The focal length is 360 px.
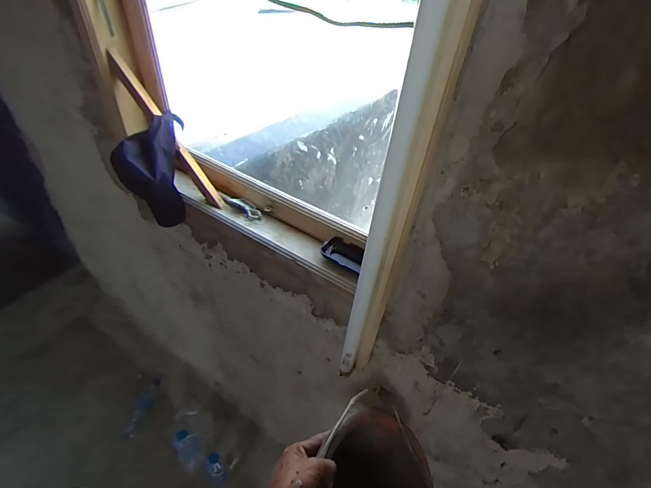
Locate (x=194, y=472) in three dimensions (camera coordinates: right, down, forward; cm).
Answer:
(-46.2, 80.9, 127.5)

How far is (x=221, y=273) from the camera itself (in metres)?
0.92

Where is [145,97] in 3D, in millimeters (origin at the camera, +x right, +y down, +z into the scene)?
(-374, -303, 748)

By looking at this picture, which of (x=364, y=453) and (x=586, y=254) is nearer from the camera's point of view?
(x=586, y=254)

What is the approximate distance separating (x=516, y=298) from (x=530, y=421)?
0.24 metres

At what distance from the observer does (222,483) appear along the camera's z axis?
1283mm

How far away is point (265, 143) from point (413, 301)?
2.264ft

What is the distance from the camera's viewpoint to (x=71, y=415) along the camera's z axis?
1.38 metres

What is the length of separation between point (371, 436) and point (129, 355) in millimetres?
1285

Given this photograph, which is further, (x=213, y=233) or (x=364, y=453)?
(x=213, y=233)

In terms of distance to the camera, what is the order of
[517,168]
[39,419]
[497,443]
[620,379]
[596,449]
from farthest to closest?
[39,419], [497,443], [596,449], [620,379], [517,168]

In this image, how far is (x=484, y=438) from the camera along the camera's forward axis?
0.66 meters

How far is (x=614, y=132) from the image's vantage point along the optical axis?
0.33 metres

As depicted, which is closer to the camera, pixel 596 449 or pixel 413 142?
pixel 413 142

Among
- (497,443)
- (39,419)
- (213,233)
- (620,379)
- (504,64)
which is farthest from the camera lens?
(39,419)

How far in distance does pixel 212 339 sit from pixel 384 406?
2.468ft

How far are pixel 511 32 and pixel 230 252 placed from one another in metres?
0.68

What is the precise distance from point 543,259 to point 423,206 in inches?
6.13

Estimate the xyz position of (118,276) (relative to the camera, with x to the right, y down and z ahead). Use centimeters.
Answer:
(-80.5, 12.7, 140.1)

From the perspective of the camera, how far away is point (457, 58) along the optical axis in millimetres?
343

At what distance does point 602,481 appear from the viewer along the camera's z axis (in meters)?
0.55

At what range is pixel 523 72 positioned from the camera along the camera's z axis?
0.35 meters

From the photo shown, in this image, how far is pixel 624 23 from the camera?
290 millimetres
